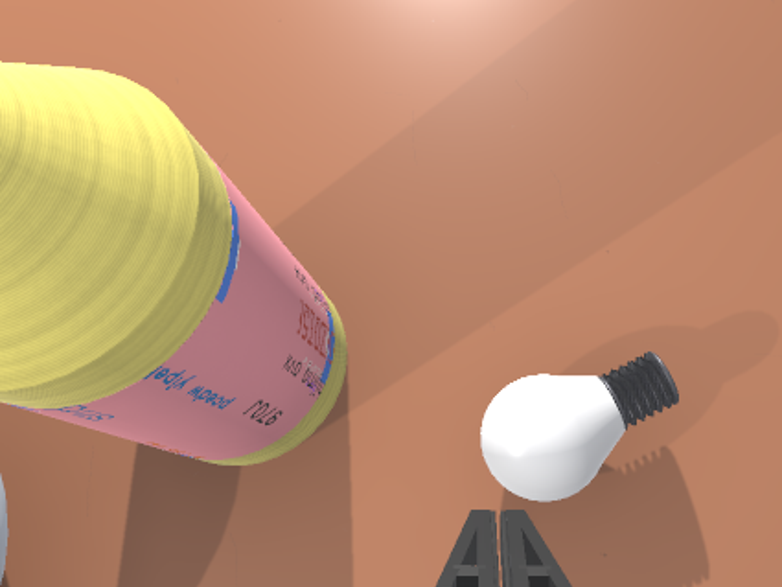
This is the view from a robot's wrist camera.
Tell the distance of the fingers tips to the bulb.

4.5 centimeters

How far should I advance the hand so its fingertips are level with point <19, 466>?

7.7 centimeters

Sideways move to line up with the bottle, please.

6.2 centimeters left

